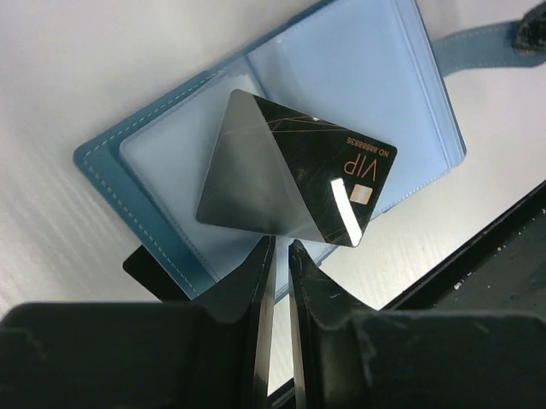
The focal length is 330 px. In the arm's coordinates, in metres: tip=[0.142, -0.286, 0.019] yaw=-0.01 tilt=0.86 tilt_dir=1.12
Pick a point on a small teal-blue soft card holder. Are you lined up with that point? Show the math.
Small teal-blue soft card holder: at (351, 63)
Where the gripper would land if lowered straight down: (279, 247)
Offset right in the image ≈ 0.028 m
Offset up in the image ≈ 0.079 m
Image right, in the arm's axes = (cos(yaw), sin(yaw)) = (cos(-0.01), sin(-0.01)) = (1.000, -0.010)
Image up, in the arm's axes = (-sin(yaw), cos(yaw)) = (0.010, 1.000)
Move = offset right × image right + offset up × image up = 0.028 × (1.000, -0.010) + 0.079 × (0.010, 1.000) = (0.029, 0.079) m
New position = tip + move = (0.142, -0.286) + (0.029, 0.079) = (0.171, -0.207) m
Distance to move = √(0.029² + 0.079²) = 0.084 m
Lined up (within 0.02 m)? 0.084 ≥ 0.02, so no
